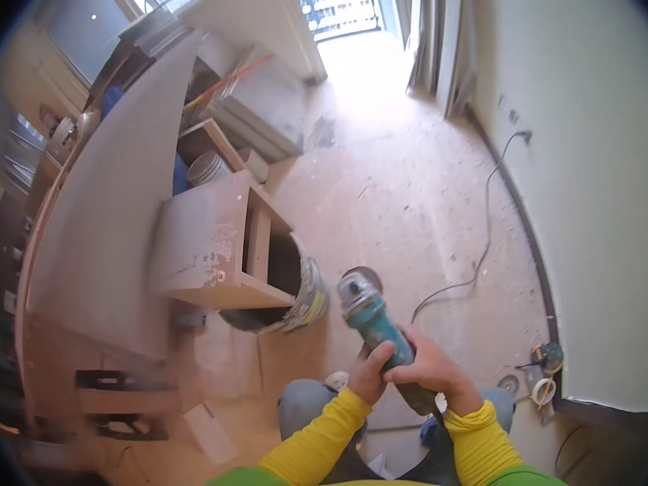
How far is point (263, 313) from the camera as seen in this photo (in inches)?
34.78

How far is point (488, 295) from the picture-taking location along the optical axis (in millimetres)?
732

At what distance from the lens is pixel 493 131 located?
0.824 metres

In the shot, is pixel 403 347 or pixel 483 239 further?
pixel 483 239

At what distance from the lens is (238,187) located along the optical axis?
44.4 centimetres

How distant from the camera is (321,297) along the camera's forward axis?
727 mm

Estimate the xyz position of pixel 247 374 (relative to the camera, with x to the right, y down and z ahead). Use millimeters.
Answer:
(-319, 535, 894)

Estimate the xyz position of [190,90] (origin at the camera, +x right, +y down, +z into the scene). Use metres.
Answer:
(-0.671, -0.751, 0.946)

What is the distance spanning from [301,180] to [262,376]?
0.876 meters

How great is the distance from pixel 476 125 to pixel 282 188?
1035 mm

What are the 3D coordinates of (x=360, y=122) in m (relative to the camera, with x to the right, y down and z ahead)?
(0.193, -0.652, 1.231)

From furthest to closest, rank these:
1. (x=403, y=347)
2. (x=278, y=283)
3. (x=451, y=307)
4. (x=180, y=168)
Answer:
1. (x=180, y=168)
2. (x=451, y=307)
3. (x=278, y=283)
4. (x=403, y=347)

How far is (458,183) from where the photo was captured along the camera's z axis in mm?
922

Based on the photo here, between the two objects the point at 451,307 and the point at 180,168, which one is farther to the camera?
the point at 180,168

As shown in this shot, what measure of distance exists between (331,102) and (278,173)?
61.3 cm

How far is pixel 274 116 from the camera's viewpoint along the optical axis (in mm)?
1180

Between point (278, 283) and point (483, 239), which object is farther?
point (483, 239)

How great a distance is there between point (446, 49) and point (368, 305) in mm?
1171

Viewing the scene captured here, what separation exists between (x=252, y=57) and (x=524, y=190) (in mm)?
1422

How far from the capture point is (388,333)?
351 millimetres

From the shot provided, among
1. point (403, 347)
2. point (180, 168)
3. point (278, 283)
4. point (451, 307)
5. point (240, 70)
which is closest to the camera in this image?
point (403, 347)

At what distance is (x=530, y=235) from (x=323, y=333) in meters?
0.865

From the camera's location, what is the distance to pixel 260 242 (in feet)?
1.708
